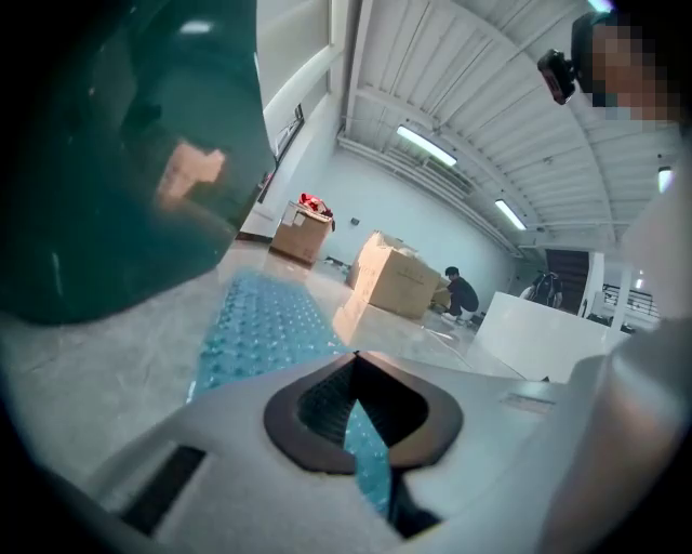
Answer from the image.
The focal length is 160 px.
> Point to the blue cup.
I don't see a blue cup.
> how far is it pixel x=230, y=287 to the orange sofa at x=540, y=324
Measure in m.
I can't find the orange sofa in this picture.
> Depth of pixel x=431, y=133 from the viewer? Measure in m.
2.07 m
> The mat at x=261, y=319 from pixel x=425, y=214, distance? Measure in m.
4.28 m
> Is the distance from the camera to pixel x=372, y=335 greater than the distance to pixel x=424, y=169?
no
